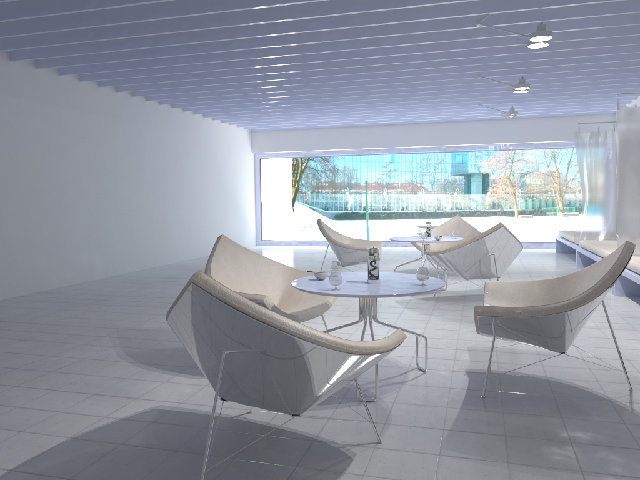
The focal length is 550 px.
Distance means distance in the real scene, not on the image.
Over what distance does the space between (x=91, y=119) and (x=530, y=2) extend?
17.2 feet

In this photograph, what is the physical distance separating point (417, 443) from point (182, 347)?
201 cm

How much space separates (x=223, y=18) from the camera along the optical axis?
4683 millimetres

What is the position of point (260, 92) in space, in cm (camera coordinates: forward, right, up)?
(759, -81, 203)

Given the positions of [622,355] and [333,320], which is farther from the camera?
[333,320]

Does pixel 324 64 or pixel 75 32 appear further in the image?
pixel 324 64

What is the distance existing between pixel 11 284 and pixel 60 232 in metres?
0.90

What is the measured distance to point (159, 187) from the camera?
844 cm

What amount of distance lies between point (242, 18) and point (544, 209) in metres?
9.23

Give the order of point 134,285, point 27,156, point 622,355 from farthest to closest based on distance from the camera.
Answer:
point 134,285 → point 27,156 → point 622,355

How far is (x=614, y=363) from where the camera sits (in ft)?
10.7

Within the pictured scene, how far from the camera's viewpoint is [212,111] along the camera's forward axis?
933 cm

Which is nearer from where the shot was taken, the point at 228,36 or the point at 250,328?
the point at 250,328

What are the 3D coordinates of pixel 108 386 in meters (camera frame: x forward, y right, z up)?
(2.96, -1.13, -0.78)

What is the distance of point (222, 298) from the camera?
1.75 m

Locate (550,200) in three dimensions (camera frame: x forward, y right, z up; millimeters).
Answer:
(11922, 4954, 840)

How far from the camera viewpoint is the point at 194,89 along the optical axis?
295 inches

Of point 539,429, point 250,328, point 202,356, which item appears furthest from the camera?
point 539,429

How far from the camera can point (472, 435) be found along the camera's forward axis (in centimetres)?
230

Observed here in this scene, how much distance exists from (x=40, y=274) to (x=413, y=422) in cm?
516

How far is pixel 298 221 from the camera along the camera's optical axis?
1354 cm

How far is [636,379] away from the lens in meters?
2.98

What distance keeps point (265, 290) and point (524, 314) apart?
175 centimetres
